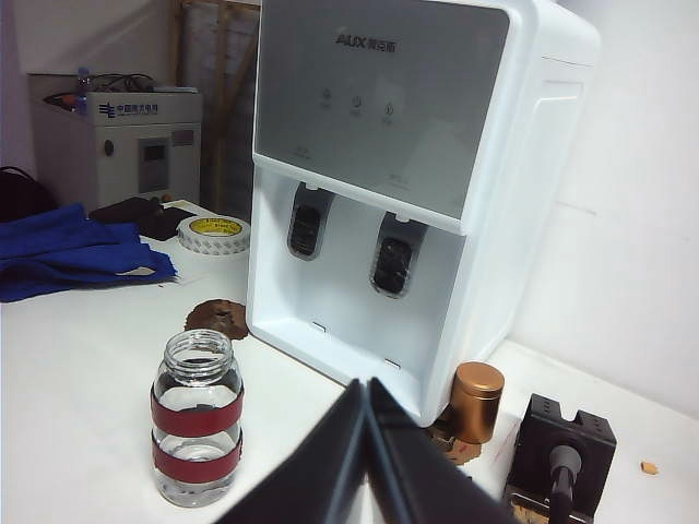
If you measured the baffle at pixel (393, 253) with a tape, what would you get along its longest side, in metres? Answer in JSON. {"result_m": 0.051}
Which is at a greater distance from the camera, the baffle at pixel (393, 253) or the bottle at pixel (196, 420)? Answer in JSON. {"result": "baffle"}
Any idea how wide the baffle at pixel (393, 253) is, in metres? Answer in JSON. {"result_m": 0.031}
